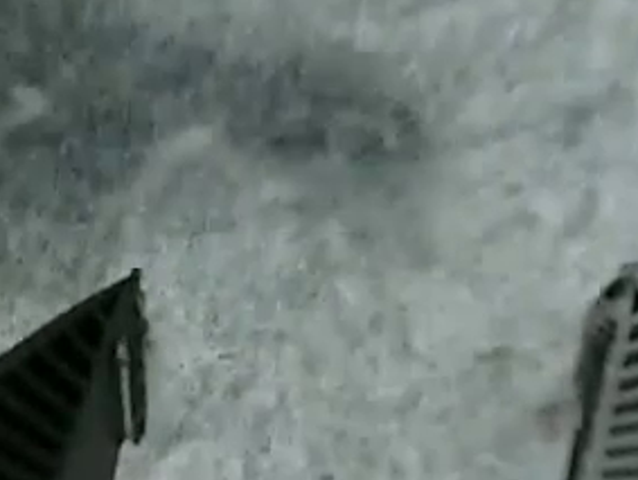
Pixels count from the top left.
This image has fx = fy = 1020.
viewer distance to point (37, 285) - 6.0in
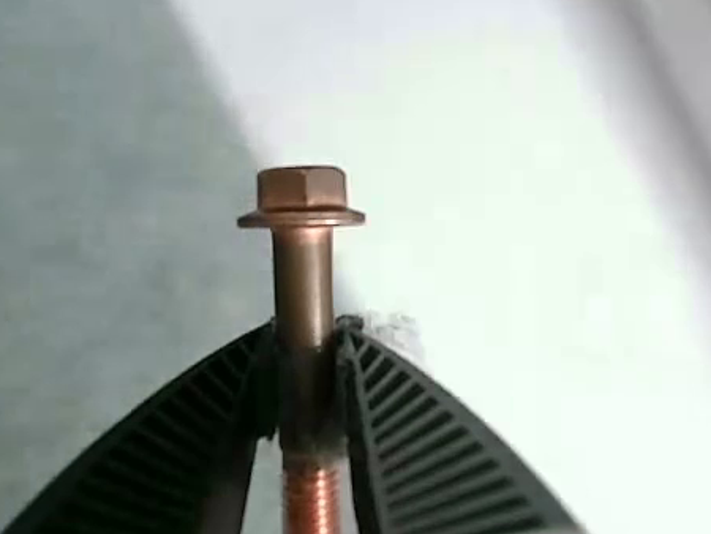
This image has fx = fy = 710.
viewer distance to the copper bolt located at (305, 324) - 4.9in
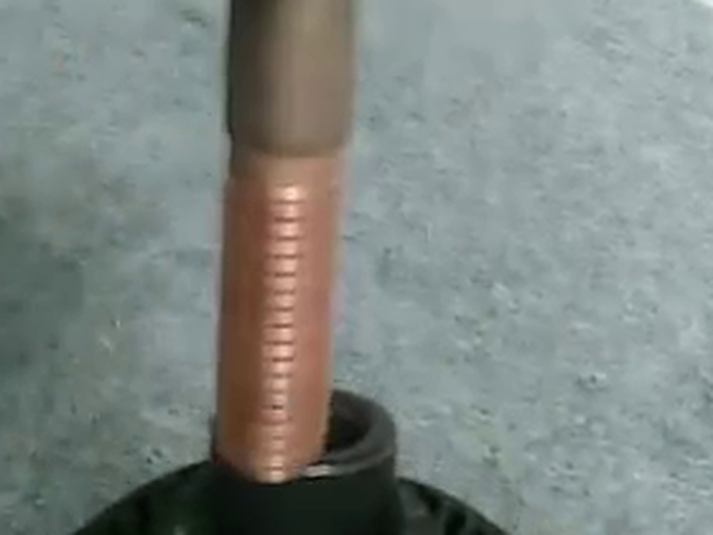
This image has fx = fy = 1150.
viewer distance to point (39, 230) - 11.3in
